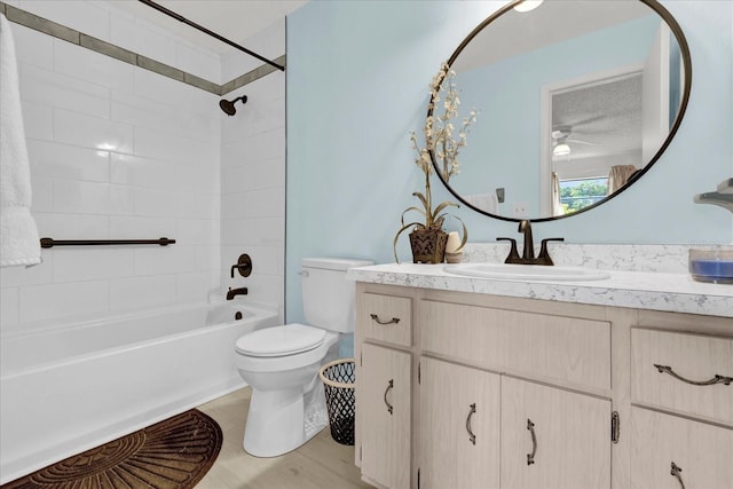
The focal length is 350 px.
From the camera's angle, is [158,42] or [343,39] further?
[158,42]

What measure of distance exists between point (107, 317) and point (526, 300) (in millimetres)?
2331

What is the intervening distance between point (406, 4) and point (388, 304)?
1.49 metres

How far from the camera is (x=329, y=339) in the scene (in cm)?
181

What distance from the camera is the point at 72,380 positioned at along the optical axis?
1494 millimetres

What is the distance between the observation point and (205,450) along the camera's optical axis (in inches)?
61.1

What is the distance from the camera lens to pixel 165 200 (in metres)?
2.50

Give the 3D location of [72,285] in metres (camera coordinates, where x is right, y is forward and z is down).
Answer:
(-1.73, 2.08, 0.24)

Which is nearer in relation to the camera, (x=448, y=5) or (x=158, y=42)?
(x=448, y=5)

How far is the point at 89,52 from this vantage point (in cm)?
213

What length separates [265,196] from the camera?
246 cm

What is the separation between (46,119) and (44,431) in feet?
5.35

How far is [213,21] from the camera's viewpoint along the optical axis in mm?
2373

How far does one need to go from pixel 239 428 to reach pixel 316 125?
171cm

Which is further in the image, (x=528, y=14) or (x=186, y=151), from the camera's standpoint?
(x=186, y=151)

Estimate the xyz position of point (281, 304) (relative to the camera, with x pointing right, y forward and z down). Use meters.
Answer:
(-0.57, 2.37, 0.40)

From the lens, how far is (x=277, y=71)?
7.82 feet

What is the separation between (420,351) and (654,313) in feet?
1.94

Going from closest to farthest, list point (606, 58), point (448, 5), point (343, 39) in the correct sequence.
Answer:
1. point (606, 58)
2. point (448, 5)
3. point (343, 39)

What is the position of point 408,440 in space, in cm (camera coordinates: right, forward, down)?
(13, 112, 62)

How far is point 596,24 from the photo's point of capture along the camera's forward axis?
126 centimetres

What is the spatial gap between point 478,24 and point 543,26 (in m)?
0.27

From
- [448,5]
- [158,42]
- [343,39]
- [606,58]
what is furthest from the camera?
[158,42]
